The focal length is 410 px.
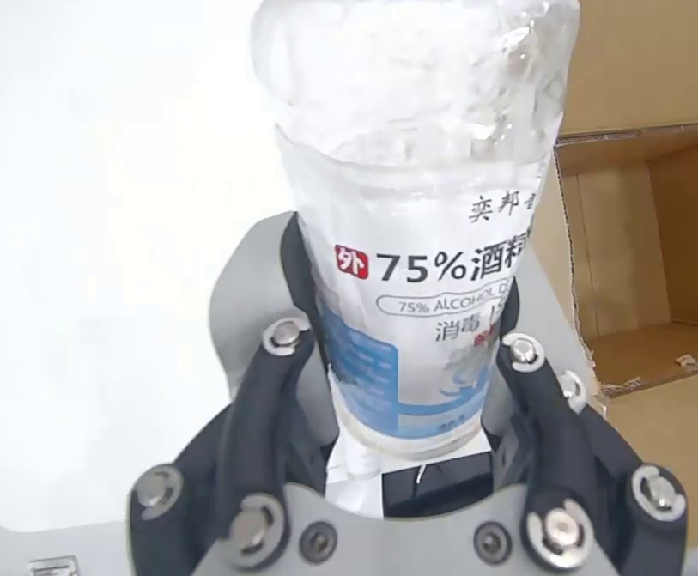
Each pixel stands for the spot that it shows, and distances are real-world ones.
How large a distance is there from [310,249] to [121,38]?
19.96 inches

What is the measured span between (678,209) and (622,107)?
23.8cm

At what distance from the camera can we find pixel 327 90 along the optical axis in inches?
2.64

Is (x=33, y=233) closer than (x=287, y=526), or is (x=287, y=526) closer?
(x=287, y=526)

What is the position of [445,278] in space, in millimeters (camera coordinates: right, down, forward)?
(20, -2, 83)

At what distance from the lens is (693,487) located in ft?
0.95

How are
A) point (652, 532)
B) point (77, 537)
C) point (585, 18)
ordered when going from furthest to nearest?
point (77, 537) > point (585, 18) > point (652, 532)

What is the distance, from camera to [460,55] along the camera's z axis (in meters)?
0.06

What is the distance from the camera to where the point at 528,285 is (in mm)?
109

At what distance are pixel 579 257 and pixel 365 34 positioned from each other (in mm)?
524

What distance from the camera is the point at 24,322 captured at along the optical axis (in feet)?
1.53

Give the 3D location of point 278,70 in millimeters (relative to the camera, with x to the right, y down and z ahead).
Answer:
(-13, -38, 71)

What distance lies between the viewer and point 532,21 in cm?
5.8

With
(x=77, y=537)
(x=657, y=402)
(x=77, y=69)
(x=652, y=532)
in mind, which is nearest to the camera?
(x=652, y=532)

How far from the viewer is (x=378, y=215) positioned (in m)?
0.07

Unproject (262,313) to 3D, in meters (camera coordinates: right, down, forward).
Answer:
(-0.020, 0.006, 0.102)

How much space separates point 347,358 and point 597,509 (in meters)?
0.07

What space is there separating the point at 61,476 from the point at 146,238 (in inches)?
10.53

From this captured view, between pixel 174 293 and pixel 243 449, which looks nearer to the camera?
pixel 243 449

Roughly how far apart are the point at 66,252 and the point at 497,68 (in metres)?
0.52

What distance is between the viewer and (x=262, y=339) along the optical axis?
94 mm

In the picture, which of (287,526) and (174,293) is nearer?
(287,526)

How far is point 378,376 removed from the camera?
0.11 m
